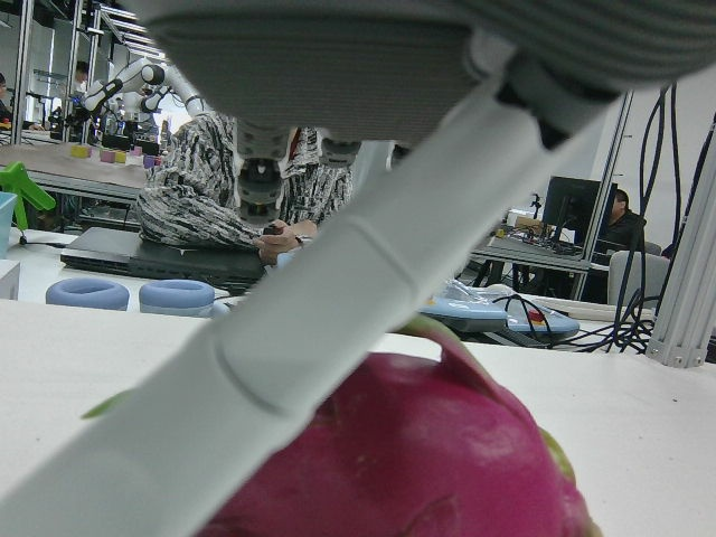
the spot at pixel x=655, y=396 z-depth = 520 mm
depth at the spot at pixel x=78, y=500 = 60 mm
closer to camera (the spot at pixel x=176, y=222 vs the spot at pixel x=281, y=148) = the spot at pixel x=281, y=148
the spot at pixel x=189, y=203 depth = 1085 mm
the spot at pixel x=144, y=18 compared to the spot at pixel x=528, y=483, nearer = the spot at pixel x=144, y=18
